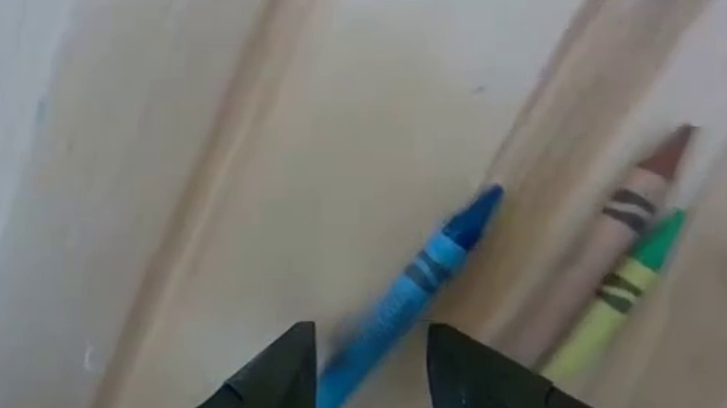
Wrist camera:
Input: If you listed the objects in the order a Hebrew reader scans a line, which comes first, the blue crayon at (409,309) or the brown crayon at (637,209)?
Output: the brown crayon
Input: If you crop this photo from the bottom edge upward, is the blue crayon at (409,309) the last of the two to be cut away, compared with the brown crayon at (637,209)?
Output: no
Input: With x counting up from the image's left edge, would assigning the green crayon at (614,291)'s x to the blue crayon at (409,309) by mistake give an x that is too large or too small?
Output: too large
